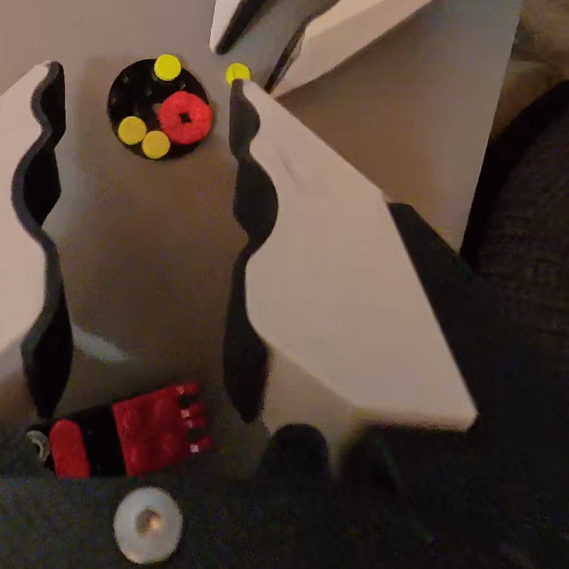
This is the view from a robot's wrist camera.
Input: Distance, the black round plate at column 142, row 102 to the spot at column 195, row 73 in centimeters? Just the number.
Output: 2.4
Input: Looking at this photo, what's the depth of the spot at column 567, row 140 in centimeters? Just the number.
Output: 22.1
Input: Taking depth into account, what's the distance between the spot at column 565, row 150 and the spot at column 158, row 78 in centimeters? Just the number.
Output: 14.3
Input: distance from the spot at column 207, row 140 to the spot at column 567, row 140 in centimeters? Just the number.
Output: 13.0
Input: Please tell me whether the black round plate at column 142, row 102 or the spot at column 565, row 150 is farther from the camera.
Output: spot at column 565, row 150
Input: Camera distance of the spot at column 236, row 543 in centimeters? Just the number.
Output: 5.7
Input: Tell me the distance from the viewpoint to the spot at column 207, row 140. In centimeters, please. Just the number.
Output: 17.3
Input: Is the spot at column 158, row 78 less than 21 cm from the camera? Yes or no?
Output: Yes.
